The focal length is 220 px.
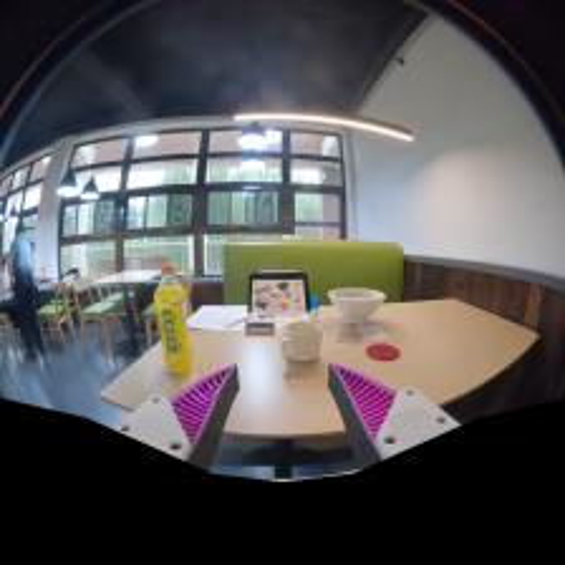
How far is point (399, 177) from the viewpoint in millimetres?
1849

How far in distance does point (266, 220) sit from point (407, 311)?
111.86 inches

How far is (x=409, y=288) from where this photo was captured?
1.487 m

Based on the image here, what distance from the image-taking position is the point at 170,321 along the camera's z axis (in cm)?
39.1

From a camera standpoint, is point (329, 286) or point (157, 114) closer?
point (329, 286)

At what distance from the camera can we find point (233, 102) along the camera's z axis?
235.4 cm

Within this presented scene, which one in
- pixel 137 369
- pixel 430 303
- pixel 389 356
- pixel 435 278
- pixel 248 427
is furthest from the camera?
pixel 435 278

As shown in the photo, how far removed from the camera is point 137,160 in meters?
2.499

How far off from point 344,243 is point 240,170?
2457 mm

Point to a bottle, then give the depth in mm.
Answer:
[172,324], 393 mm

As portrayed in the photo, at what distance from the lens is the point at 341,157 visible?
3285 millimetres

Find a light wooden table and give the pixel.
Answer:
(442, 341)

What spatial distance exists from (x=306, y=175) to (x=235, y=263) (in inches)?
100.26

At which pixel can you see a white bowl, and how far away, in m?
(356, 306), 0.673 m

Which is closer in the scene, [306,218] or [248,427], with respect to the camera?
[248,427]

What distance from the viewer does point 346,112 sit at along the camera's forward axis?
2.529 m

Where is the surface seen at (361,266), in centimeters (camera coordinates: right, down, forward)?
(57.1, -11.1, 154.4)

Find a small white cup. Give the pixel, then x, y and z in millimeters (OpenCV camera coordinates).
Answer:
(301, 339), at (38, 124, 462)

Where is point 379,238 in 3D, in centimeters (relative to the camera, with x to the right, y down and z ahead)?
(116.2, -52.1, 247.0)

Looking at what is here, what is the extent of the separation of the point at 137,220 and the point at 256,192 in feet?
6.386

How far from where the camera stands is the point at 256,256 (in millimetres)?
1493
